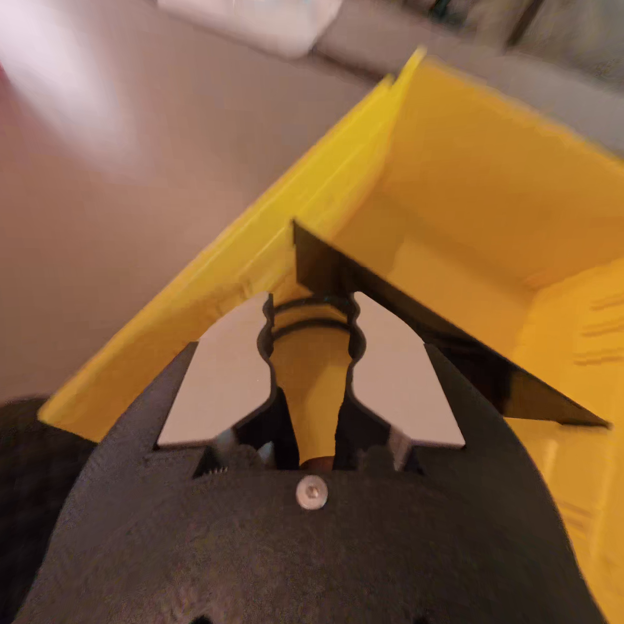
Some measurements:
pixel <590, 317> vs pixel <160, 5> nearer	pixel <590, 317>
farthest of pixel <126, 357> and pixel <549, 421>	pixel <549, 421>
pixel <385, 246> distance to camera (inches)	9.8
nearer of pixel <22, 203> and pixel <106, 105>	pixel <22, 203>
straight-line distance pixel <126, 357> to pixel <590, 317> (inches)	10.9
pixel <106, 105> ↔ pixel <549, 421> distance (inches)	19.0
